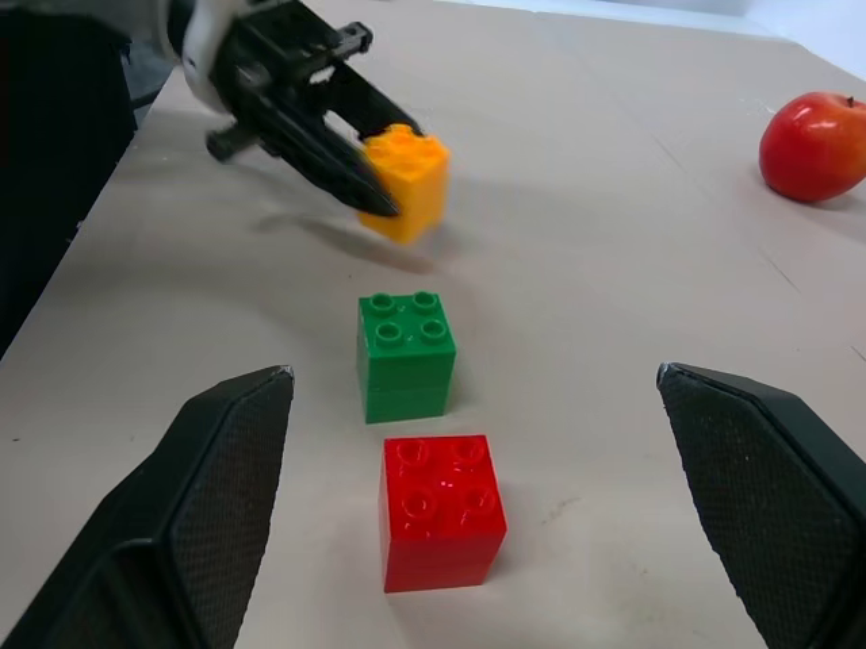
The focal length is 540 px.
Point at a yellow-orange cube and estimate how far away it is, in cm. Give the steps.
Position in the image: (410, 162)
Edge pixels: (401, 242), (408, 126)
Size in the image = √((408 - 401)² + (242 - 126)²) = 116 px
Real size ≈ 5.3 cm
Depth = focal length · real size / size in the image = 540 · 5.3 / 116 = 24.7 cm
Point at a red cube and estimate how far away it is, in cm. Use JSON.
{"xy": [443, 526], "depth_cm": 14.4}
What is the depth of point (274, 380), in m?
0.09
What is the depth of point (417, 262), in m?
0.27
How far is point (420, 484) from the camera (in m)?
0.15
